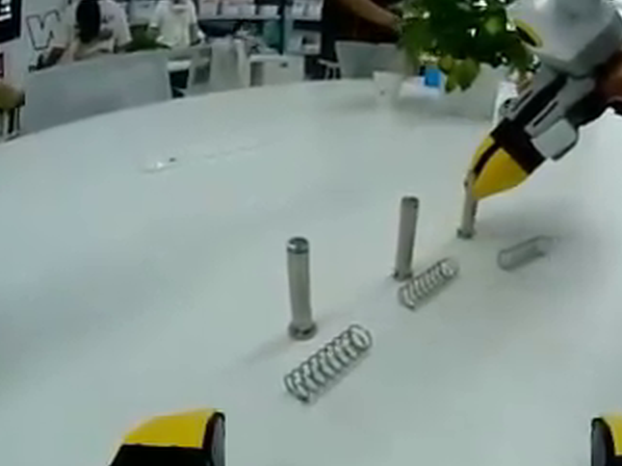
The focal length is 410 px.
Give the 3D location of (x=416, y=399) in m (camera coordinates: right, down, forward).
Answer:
(0.048, 0.081, 0.181)

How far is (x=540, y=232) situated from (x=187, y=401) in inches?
12.69

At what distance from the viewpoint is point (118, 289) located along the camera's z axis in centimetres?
27.1

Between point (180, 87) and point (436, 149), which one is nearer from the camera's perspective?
point (436, 149)

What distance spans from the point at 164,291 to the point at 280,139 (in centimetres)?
40.5

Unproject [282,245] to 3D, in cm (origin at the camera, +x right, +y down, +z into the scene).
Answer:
(-2.3, 1.0, 32.4)

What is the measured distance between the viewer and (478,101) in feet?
2.706

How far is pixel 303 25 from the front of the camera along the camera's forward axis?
4138 mm

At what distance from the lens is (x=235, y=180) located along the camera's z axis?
0.467 metres

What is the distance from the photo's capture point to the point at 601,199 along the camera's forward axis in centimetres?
40.7

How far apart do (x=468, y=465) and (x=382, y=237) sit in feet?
0.693

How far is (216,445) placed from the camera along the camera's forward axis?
0.098 m

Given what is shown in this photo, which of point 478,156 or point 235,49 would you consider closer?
point 478,156

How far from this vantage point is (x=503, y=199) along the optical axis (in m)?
0.404

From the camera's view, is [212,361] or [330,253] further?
[330,253]

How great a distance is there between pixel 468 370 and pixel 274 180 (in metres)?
0.324

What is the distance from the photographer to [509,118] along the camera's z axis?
300 mm

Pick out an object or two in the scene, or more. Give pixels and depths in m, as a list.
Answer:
- potted plant (463, 33): 0.721 m
